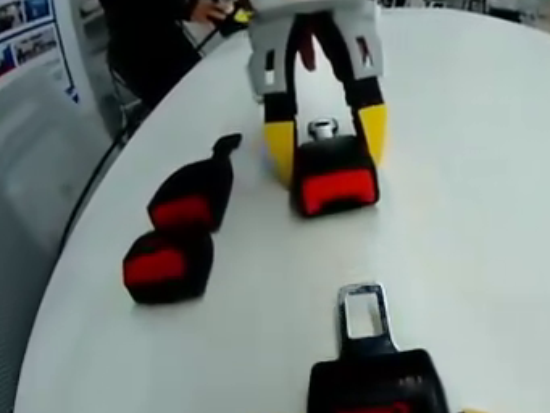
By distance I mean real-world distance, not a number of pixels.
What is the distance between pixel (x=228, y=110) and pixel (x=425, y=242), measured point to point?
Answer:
~335mm.
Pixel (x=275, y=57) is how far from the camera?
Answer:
~230mm.
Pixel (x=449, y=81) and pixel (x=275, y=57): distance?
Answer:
~272mm.
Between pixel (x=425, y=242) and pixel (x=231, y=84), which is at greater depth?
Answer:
Pixel (x=231, y=84).
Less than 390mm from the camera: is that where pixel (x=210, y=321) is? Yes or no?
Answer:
Yes.
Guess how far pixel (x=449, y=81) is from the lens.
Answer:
~382mm.
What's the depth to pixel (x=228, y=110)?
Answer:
~438mm.
